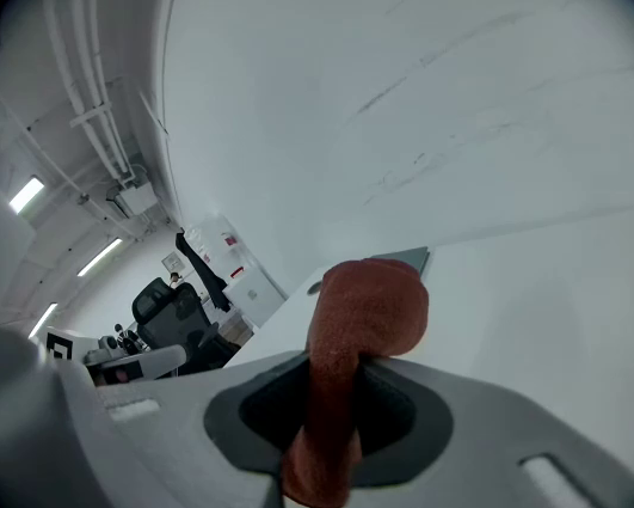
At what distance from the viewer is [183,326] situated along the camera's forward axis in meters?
0.95

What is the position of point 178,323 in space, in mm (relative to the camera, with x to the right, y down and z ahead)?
(-879, 426, 942)

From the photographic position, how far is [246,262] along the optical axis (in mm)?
1257

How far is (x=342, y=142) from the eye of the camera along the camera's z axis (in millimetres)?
366

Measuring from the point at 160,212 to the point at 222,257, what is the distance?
4036 millimetres

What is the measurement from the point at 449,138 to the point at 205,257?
1369 mm

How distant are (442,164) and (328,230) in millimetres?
361

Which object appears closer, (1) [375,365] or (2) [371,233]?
(1) [375,365]

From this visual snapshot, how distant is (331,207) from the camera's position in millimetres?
501

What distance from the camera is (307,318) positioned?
41.4 cm

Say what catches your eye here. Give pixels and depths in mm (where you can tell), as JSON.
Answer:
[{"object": "notebook", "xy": [406, 257]}, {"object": "cloth", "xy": [354, 344], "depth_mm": 89}]

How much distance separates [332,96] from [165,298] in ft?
4.29

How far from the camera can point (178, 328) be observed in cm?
93.5

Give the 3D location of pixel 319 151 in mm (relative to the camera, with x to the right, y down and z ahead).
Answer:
(4, -255, 417)

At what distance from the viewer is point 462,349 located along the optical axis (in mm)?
149

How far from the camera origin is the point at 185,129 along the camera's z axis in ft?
2.81

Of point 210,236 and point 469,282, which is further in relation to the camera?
point 210,236

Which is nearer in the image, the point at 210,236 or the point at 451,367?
the point at 451,367
